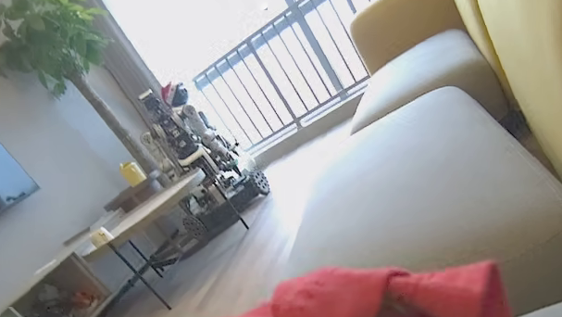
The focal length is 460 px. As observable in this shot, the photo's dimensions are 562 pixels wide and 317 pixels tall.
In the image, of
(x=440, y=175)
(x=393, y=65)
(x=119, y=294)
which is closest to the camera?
(x=440, y=175)

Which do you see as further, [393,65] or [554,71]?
[393,65]

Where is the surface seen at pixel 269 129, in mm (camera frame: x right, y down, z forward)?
(-84, -238, 4040)

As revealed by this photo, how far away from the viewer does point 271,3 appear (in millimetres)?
3688

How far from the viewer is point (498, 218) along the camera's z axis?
0.650 m

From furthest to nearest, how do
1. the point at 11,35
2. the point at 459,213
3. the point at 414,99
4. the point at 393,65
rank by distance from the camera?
the point at 11,35 → the point at 393,65 → the point at 414,99 → the point at 459,213

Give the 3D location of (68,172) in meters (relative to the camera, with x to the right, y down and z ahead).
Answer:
(-1.419, 0.109, 3.262)

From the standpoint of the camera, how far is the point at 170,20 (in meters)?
3.878

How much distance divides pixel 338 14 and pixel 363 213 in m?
2.954

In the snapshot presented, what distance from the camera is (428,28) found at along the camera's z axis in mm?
2549

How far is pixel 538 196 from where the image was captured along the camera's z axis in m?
0.647

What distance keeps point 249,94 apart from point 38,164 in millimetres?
1652

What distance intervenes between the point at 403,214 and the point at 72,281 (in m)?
2.403

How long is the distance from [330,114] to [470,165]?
9.575 feet

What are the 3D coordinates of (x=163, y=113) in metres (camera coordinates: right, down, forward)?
(-0.736, -0.273, 3.080)

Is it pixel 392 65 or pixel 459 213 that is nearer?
pixel 459 213

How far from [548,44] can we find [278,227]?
6.578ft

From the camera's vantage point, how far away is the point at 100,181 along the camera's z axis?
339.5 cm

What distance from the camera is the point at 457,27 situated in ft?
8.136

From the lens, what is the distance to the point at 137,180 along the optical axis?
3.152 meters

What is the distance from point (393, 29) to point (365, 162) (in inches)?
63.77

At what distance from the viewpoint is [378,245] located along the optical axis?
2.609 feet

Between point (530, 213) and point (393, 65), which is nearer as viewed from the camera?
point (530, 213)
